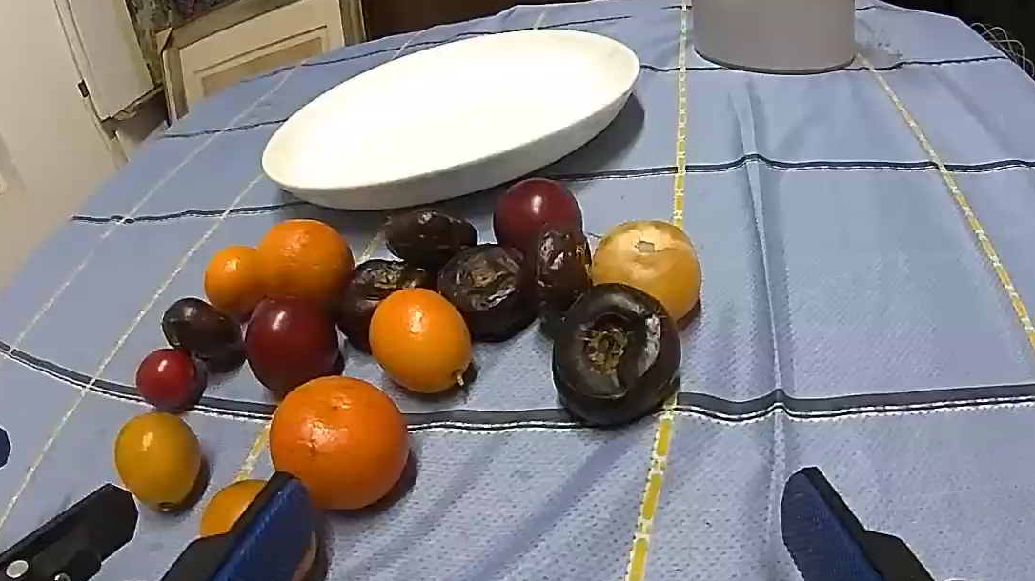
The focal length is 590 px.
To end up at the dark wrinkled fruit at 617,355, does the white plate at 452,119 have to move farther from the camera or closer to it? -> closer
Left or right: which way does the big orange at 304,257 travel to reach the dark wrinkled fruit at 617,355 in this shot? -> right
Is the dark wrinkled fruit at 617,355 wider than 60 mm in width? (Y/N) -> N
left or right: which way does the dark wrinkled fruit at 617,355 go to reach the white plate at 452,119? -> left
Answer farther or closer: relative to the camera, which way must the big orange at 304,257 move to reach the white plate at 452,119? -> farther
